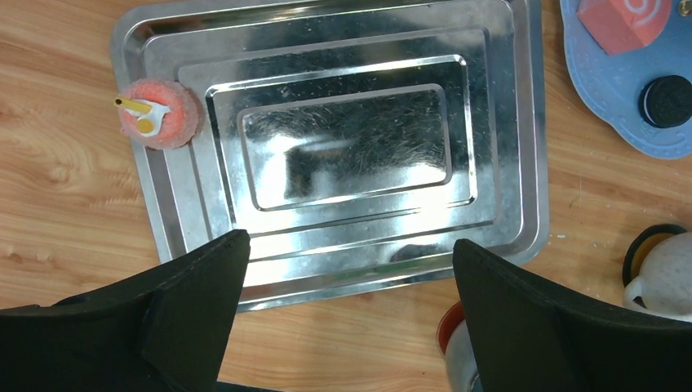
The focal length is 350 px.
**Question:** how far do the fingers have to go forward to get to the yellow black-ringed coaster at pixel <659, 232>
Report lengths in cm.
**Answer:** 12.2 cm

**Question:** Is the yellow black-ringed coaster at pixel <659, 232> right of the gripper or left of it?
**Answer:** Right

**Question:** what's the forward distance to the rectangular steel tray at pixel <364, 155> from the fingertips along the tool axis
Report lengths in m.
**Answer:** 0.147 m

